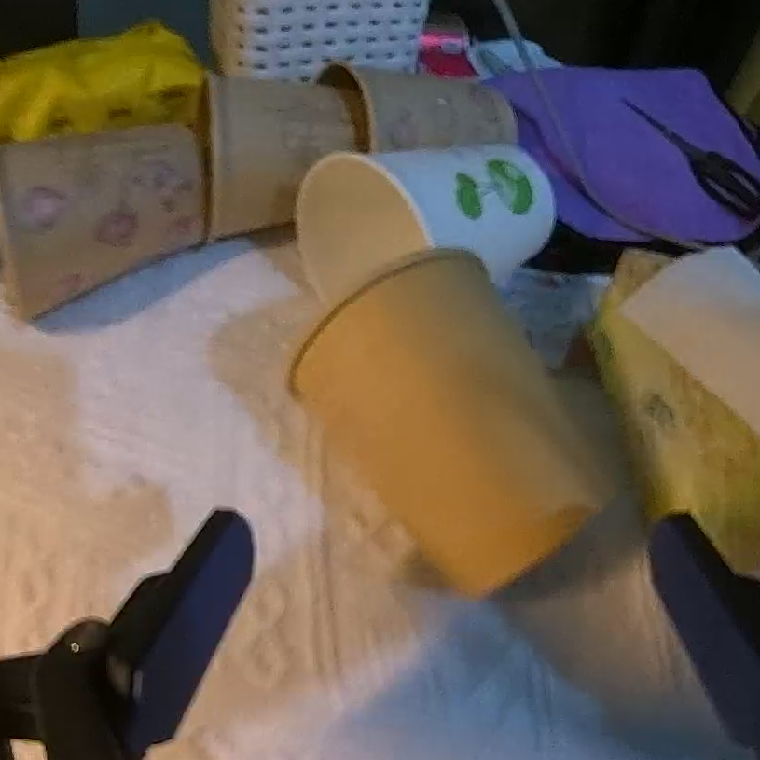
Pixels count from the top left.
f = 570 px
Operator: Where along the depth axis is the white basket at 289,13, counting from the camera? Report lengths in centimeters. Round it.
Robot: 21 centimeters
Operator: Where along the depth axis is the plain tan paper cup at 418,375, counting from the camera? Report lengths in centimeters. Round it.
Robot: 14 centimeters
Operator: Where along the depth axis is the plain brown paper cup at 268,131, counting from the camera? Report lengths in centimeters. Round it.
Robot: 19 centimeters
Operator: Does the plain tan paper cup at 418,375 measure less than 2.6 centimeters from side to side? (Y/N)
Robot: N
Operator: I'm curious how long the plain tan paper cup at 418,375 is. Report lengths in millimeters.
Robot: 80 millimeters
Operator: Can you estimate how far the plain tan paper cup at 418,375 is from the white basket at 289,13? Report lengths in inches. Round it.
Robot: 7 inches
